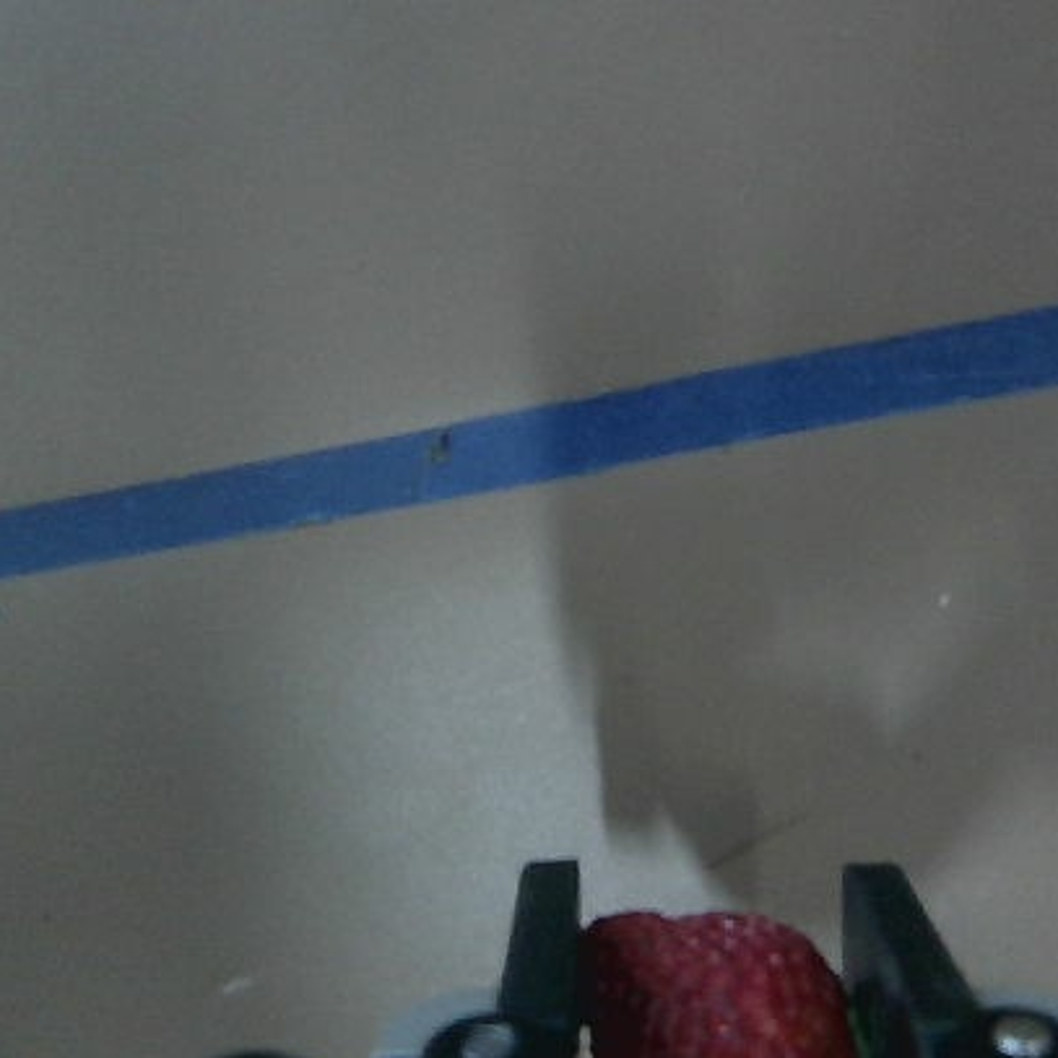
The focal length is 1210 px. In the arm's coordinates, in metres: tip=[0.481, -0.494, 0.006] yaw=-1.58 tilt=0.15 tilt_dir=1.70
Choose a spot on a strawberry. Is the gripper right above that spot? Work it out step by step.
Strawberry: at (718, 1017)
Going straight down, the gripper lands at: (714, 937)
Gap right in the picture: about 0.003 m
Gap up in the picture: about 0.004 m
Picture right, in the arm's axes = (cos(yaw), sin(yaw)) = (cos(-1.58), sin(-1.58)) = (-0.009, -1.000)
Picture up, in the arm's axes = (-sin(yaw), cos(yaw)) = (1.000, -0.009)
Move = gap right * picture right + gap up * picture up = 0.003 * (-0.009, -1.000) + 0.004 * (1.000, -0.009) = (0.004, -0.003) m
Target = tip + move = (0.481, -0.494) + (0.004, -0.003) = (0.485, -0.497) m
Length of the move = sqrt(0.004^2 + (-0.003)^2) = 0.005 m
Lined up (within 0.02 m)? 0.005 < 0.02, so yes
